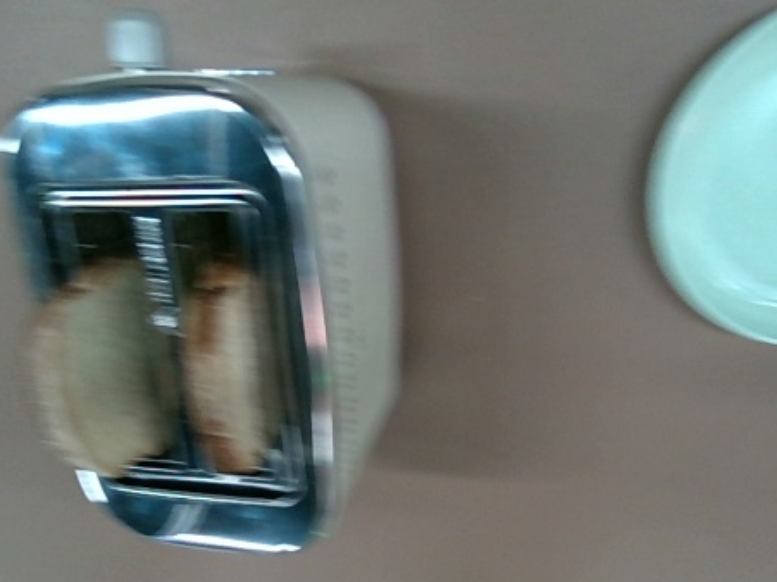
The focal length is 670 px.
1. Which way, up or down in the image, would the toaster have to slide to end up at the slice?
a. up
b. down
b. down
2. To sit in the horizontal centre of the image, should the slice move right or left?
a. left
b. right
b. right
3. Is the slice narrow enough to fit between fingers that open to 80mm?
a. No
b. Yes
b. Yes
